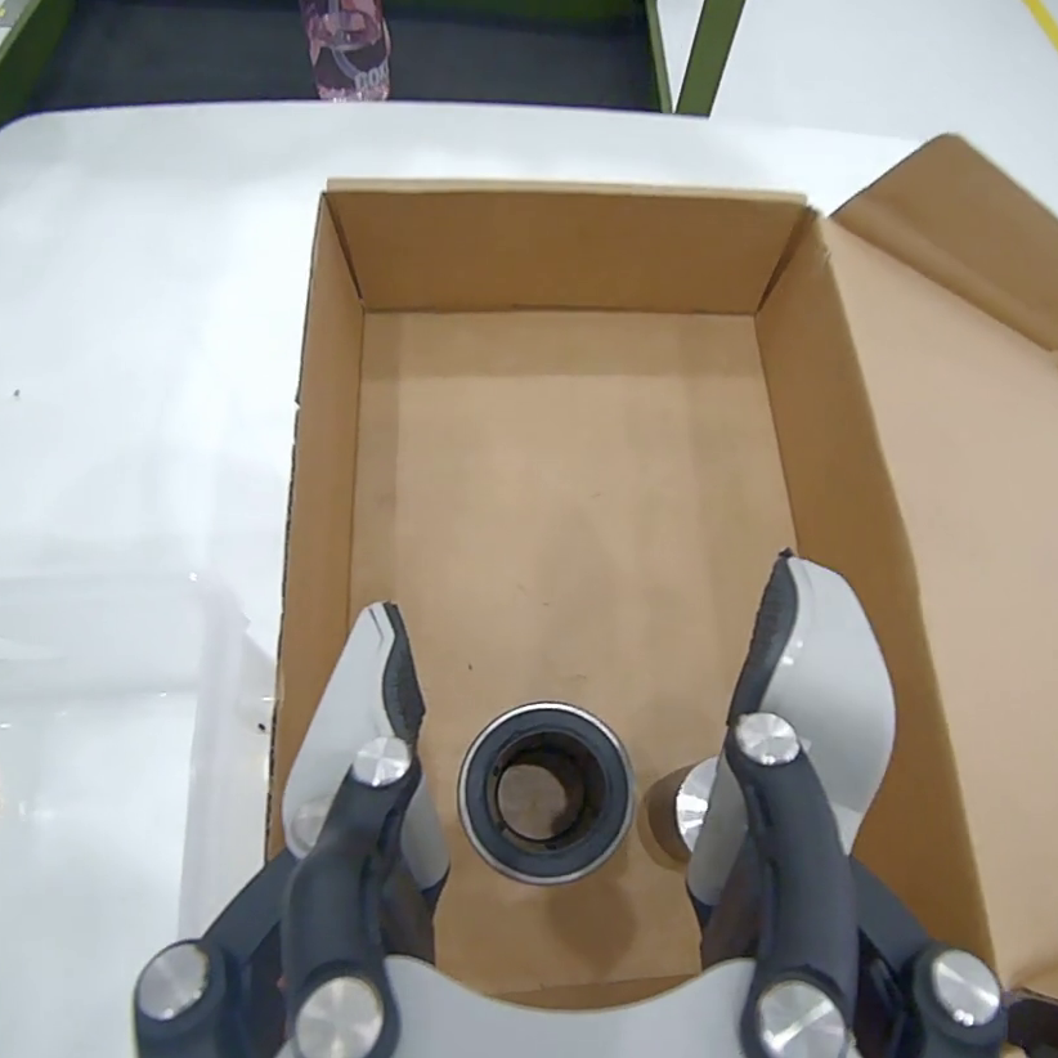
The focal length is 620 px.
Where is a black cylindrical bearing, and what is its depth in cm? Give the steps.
Location: (559, 739)
Edges: (546, 703), (546, 883)
Apparent size = 883 − 703 = 180 px
True size ≈ 5.1 cm
Depth = focal length × true size / apparent size = 620 × 5.1 / 180 = 17.6 cm
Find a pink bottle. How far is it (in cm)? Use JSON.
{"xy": [341, 7], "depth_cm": 54.0}
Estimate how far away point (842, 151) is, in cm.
38.5
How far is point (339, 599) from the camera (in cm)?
24.7
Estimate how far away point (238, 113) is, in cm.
34.2
